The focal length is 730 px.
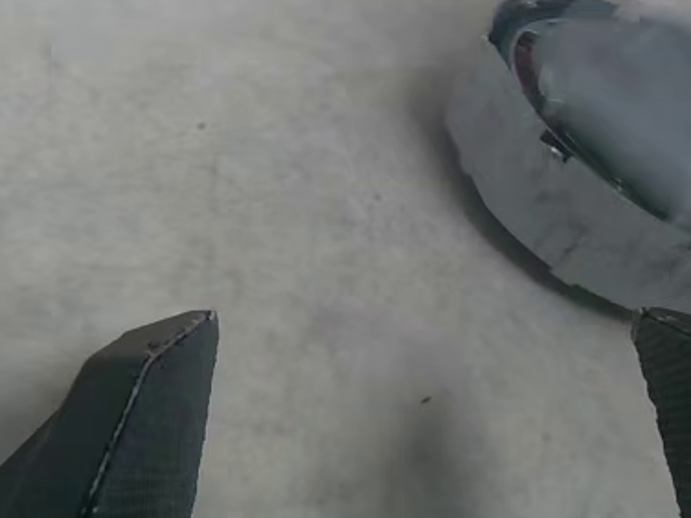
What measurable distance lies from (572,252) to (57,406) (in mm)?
85

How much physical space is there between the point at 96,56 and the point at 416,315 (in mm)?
75

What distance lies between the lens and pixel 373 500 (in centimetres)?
9.3

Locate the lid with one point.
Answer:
[684,140]

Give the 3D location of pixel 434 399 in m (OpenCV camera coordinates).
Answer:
(0.013, 0.021, 0.108)

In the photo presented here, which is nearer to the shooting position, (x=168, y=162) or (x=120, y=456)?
(x=120, y=456)

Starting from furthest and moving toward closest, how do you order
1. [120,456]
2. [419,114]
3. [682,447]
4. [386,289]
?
[419,114]
[386,289]
[682,447]
[120,456]

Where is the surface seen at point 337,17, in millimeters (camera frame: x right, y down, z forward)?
(-2, -56, 167)

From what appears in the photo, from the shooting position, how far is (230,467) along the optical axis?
0.272ft

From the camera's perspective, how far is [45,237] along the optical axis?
102 mm

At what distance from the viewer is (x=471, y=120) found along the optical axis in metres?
0.135

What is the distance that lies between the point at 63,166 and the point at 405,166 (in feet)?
0.204

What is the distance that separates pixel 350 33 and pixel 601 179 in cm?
7.5

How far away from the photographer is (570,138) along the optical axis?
0.127m

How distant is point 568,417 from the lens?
0.113 metres

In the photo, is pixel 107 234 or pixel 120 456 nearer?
pixel 120 456

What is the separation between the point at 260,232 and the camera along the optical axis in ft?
0.388

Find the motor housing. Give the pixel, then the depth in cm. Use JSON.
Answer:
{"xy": [533, 199], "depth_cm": 12.4}

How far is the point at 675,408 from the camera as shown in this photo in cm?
9.1
